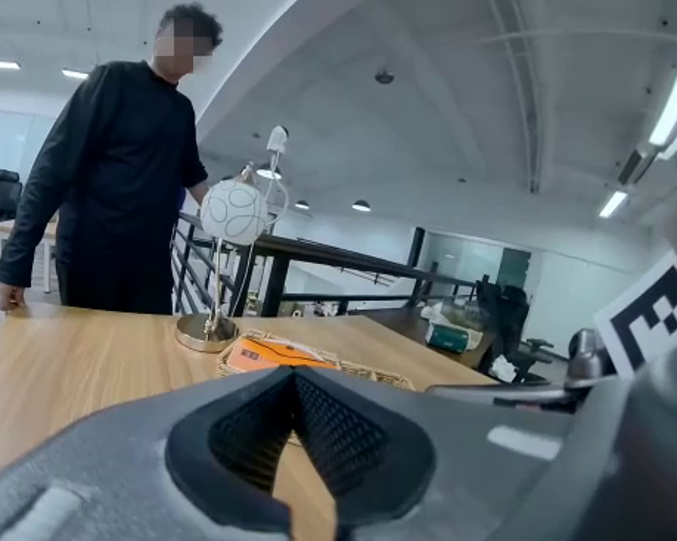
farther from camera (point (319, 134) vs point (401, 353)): point (319, 134)
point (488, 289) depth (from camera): 5.7 ft
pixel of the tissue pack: (278, 355)
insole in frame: false
